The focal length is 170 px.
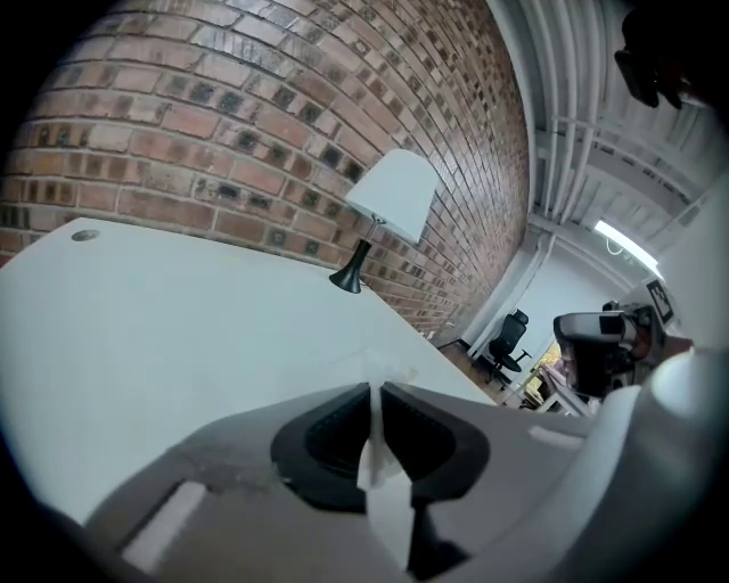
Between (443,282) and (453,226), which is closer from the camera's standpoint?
(453,226)

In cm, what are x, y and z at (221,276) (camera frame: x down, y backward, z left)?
(-3.4, -22.9, 24.4)

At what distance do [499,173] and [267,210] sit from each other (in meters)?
1.341

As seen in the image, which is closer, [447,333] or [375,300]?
[375,300]

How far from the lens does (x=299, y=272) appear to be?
0.401 meters

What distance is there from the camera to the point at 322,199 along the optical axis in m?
0.412

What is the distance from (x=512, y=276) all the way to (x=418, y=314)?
104.15 inches

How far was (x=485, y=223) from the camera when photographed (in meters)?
1.069

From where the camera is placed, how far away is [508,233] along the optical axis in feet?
5.220

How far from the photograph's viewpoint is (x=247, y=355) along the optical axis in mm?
149

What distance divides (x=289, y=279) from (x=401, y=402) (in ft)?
1.103

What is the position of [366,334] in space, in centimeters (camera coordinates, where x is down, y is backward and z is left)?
(6.8, -30.8, 0.8)

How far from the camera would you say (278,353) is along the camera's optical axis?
0.572ft

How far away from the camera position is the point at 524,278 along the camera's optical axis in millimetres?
2365

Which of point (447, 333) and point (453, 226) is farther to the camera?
point (447, 333)

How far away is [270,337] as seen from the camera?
0.188 m

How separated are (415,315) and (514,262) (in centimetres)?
280.4
